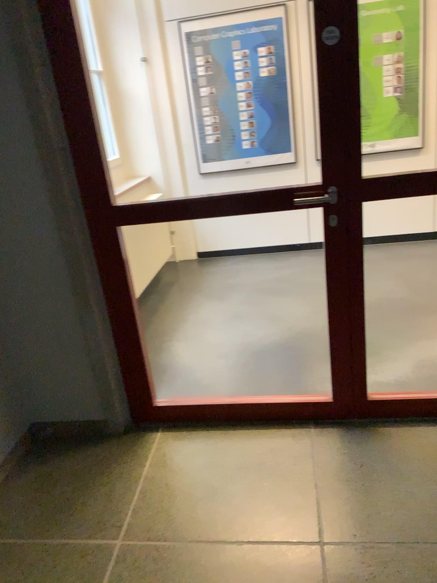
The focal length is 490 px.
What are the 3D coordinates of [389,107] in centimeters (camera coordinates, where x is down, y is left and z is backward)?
(-152, -147, -415)

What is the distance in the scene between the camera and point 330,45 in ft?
5.69

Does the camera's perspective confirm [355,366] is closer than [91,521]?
No

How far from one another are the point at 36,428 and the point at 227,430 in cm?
96

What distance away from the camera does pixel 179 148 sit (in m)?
4.53

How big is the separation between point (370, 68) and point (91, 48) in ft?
7.92

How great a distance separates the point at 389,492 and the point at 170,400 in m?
1.13

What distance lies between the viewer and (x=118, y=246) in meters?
2.12

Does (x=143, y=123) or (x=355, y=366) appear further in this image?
(x=143, y=123)

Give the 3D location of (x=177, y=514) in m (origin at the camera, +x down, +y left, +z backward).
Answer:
(0.87, 0.15, -1.84)

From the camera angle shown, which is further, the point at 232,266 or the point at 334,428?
the point at 232,266

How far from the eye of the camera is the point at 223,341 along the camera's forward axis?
315 centimetres

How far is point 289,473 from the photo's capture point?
1966mm

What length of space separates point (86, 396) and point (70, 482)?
1.34ft

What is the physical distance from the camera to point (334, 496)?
182 centimetres

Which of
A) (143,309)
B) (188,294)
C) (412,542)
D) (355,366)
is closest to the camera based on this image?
(412,542)

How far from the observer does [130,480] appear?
6.70ft

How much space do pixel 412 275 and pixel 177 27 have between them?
9.36ft

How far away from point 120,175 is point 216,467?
3.32 metres

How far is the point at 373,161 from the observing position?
4266 mm

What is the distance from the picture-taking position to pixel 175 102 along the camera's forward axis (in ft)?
14.4

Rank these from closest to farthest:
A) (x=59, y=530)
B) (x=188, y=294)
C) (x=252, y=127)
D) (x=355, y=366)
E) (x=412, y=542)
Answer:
(x=412, y=542), (x=59, y=530), (x=355, y=366), (x=188, y=294), (x=252, y=127)

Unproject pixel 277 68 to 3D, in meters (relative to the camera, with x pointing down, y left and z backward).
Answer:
(-1.87, -0.52, -4.18)
